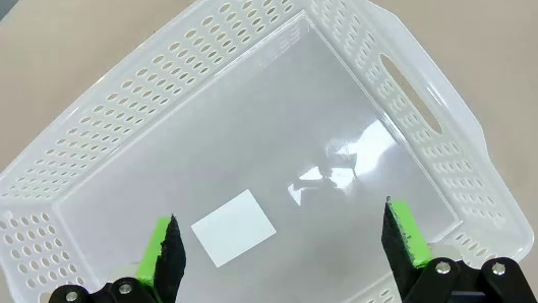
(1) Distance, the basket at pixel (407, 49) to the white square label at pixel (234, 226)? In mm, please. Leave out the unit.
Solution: 160
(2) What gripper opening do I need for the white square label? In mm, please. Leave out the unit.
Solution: 35
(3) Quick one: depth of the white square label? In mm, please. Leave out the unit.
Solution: 242
